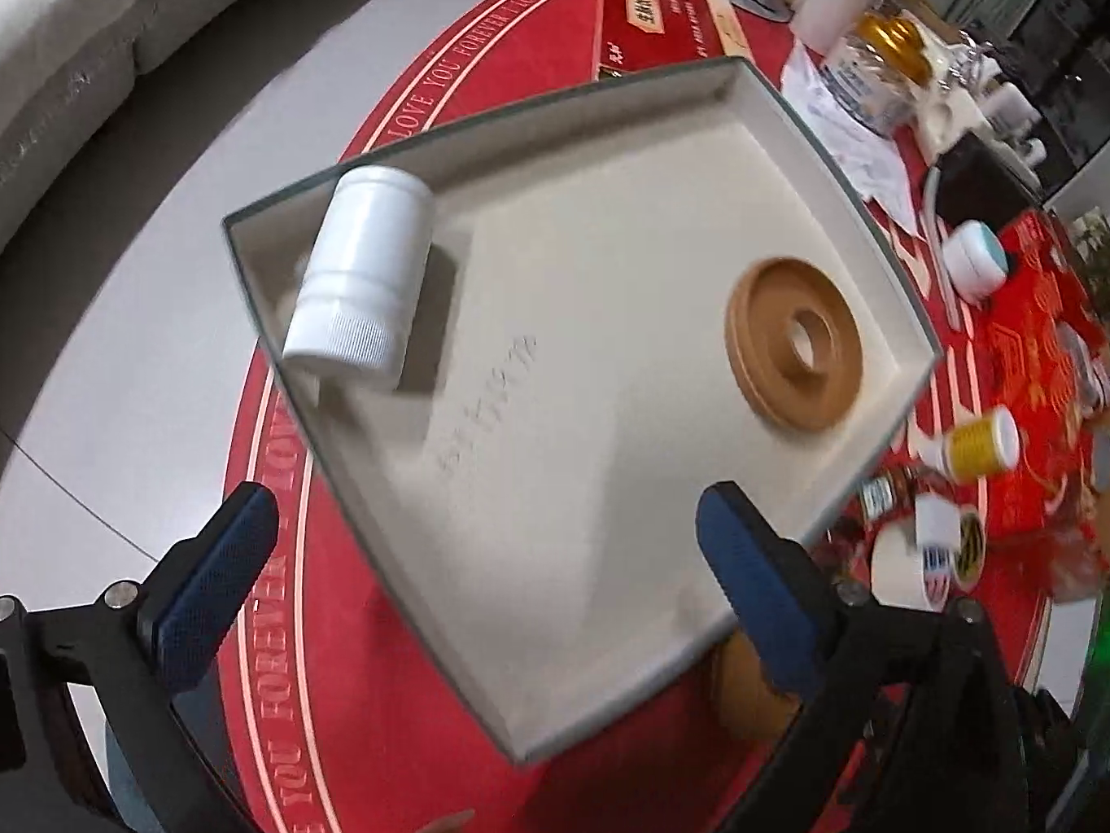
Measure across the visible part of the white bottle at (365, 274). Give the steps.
Actual span ≈ 4.0 cm
Edge pixels: (308, 260), (421, 289)
Span in the image = sqrt((421 - 308)^2 + (289 - 260)^2) = 117 px
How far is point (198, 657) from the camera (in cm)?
6.6
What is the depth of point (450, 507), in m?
0.168
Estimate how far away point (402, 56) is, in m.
0.913
